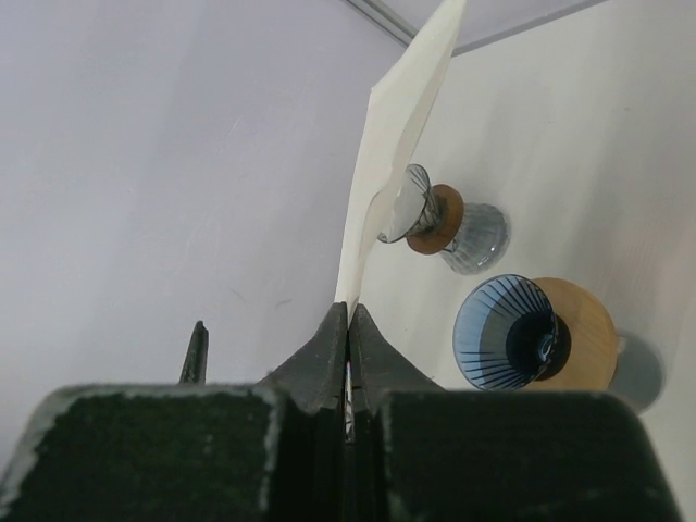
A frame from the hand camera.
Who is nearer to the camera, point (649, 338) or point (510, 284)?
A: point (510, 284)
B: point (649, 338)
A
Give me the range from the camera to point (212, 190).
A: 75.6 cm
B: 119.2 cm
A
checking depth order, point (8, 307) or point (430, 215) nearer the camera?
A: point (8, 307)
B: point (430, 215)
B
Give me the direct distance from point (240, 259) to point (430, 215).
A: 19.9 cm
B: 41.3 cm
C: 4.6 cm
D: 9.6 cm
B
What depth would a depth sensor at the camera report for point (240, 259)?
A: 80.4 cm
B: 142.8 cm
A
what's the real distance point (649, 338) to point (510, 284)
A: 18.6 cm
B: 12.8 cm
A
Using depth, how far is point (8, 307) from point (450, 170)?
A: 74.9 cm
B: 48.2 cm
A
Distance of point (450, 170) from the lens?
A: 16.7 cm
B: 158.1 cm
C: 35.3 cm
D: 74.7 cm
D
